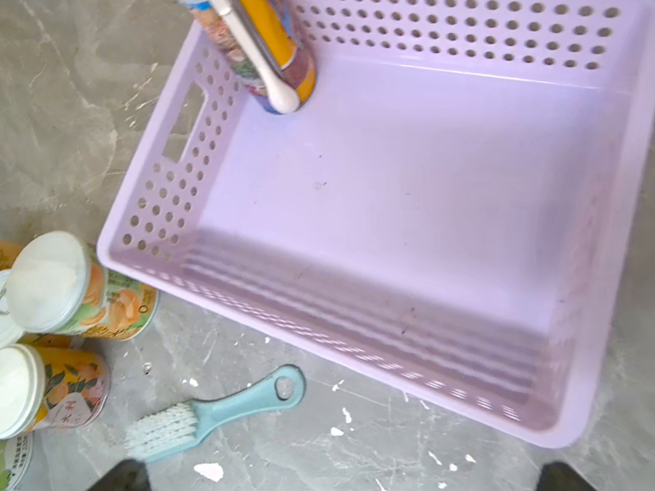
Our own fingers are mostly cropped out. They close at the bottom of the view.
How far must I translate sideways so my jaws align with the lilac basket @ 402,225? (Unit: cm) Tell me briefly. 5.5 cm right, approximately.
From the fingertips, how far forward (along the gripper axis) is the lilac basket @ 402,225? (Unit: cm) Tell me briefly. Approximately 24.8 cm.
